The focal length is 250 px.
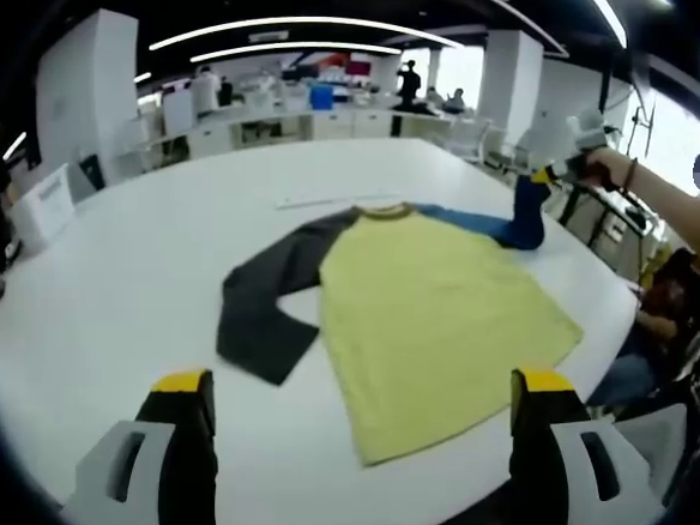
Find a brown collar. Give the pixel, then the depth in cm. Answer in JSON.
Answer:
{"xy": [382, 211], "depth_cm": 49.8}

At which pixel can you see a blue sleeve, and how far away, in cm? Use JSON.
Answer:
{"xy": [483, 223], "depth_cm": 49.6}

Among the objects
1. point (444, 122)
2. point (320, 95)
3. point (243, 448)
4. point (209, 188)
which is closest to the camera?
point (243, 448)

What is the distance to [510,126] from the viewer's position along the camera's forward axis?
3.091 m

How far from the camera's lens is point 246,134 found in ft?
12.550

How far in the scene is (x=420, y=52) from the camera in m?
4.260

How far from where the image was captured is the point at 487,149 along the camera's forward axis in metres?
2.869

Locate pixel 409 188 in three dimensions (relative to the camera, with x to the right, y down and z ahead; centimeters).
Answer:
(15.0, -18.9, 62.0)

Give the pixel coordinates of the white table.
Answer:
[112,283]

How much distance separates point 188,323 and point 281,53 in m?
6.495

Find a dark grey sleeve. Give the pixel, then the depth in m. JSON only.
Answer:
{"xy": [255, 307], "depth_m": 0.303}

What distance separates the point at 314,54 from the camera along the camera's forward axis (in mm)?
4356

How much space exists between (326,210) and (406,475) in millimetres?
467

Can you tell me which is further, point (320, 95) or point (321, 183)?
point (320, 95)

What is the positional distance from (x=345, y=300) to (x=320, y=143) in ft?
2.766

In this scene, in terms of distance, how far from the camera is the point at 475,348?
0.266 meters

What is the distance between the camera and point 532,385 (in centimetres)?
7.2

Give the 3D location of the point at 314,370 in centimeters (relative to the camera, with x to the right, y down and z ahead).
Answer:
(-3.8, 11.3, 24.9)

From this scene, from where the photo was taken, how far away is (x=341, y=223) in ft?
1.502

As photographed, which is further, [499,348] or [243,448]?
[499,348]

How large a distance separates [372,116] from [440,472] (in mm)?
2574
